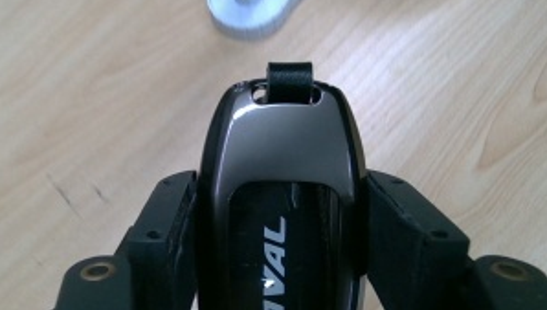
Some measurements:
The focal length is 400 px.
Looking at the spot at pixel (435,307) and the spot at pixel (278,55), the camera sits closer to the spot at pixel (435,307).
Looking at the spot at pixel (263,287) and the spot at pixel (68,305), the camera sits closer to the spot at pixel (68,305).
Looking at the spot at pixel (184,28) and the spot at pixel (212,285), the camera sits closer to the spot at pixel (212,285).
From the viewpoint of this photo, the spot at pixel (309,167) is 9.3 cm away.
